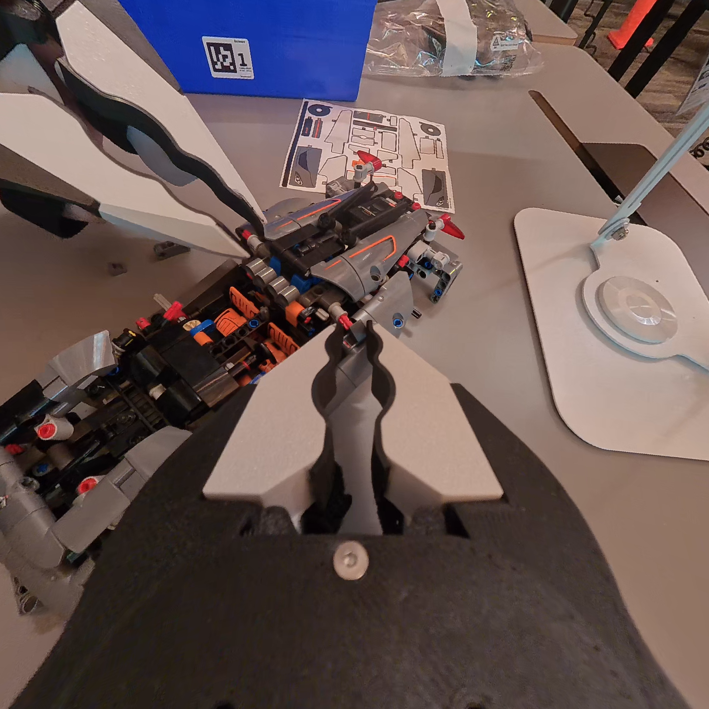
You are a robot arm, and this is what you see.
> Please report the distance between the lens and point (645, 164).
359mm
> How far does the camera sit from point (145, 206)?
132mm
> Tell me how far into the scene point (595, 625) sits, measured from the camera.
46mm
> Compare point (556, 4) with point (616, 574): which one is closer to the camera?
point (616, 574)
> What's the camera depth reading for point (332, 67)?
306mm
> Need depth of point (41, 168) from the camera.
113mm
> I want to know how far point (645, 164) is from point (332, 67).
383mm
